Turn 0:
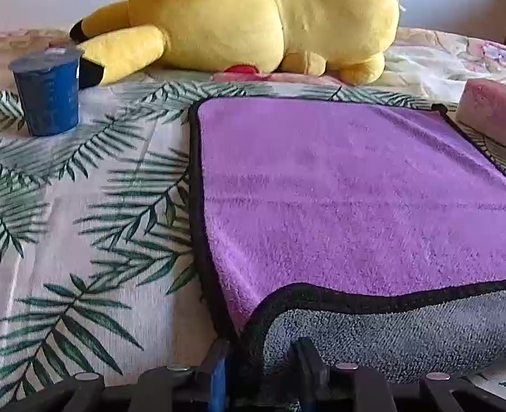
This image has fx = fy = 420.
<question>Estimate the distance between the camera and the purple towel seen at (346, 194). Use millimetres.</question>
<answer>In this image, the depth of the purple towel seen at (346, 194) is roughly 284 millimetres.</answer>
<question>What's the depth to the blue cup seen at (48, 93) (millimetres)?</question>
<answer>Seen from the camera, the blue cup seen at (48, 93) lies at a depth of 311 millimetres.</answer>
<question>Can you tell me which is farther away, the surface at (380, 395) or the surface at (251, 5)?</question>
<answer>Between the surface at (380, 395) and the surface at (251, 5), the one lying at greater depth is the surface at (251, 5).</answer>
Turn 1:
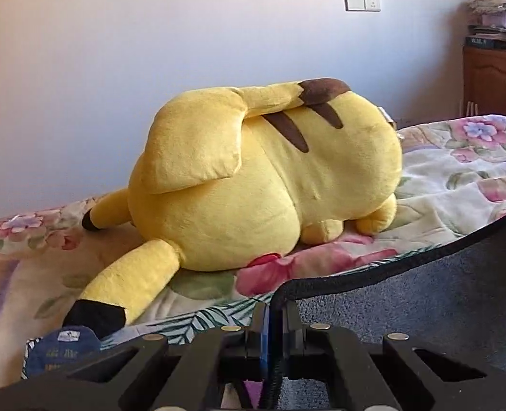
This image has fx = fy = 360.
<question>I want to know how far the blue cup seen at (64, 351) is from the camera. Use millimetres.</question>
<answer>The estimated depth of the blue cup seen at (64, 351) from the camera is 234 millimetres.</answer>
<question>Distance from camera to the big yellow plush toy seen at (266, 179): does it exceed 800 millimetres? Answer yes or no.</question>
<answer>no</answer>
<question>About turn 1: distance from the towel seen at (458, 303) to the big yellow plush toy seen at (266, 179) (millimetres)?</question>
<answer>The distance from the towel seen at (458, 303) to the big yellow plush toy seen at (266, 179) is 286 millimetres.</answer>
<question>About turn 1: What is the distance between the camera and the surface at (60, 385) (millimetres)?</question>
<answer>The camera's distance to the surface at (60, 385) comes out to 64 millimetres.</answer>
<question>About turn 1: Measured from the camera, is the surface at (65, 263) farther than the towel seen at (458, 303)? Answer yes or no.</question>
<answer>yes</answer>
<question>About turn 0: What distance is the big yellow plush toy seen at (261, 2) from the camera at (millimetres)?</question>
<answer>From where the picture was taken, the big yellow plush toy seen at (261, 2) is about 504 millimetres away.</answer>
